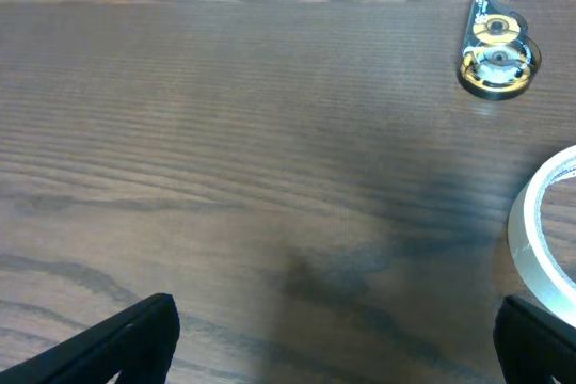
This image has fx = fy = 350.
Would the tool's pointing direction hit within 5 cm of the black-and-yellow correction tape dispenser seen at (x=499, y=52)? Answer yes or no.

no

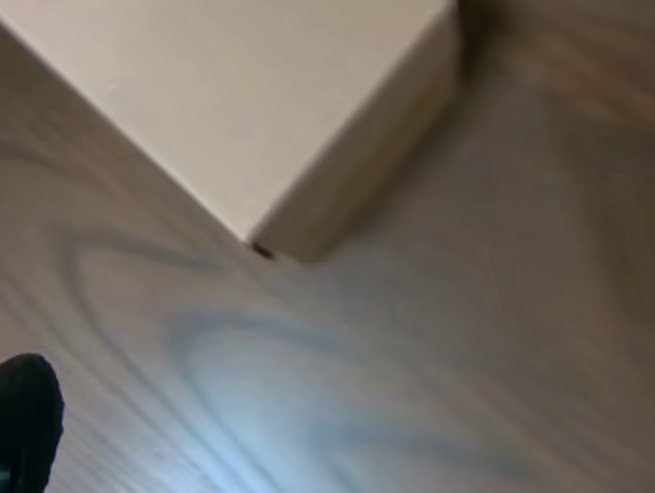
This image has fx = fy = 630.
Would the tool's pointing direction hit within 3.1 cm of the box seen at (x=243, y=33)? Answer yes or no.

no

